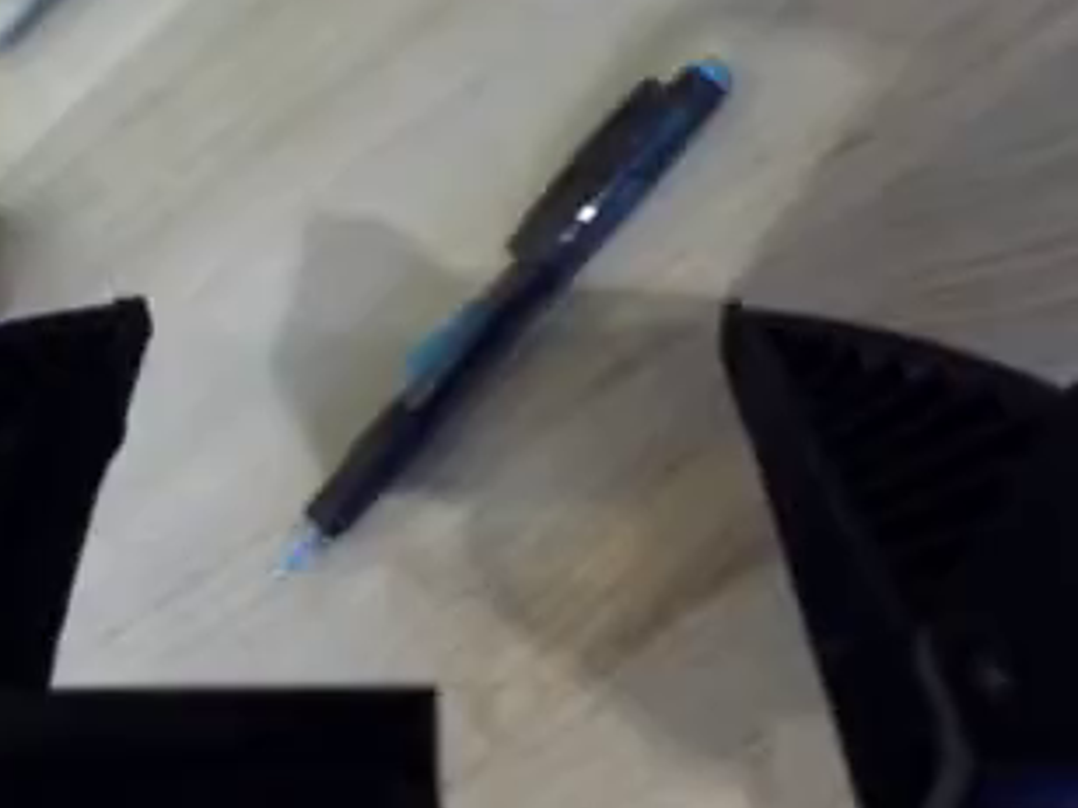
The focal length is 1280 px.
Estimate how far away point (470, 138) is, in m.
0.285
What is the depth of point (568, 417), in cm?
27.2
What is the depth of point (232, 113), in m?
0.308
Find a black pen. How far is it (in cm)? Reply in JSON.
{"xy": [652, 127], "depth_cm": 26.0}
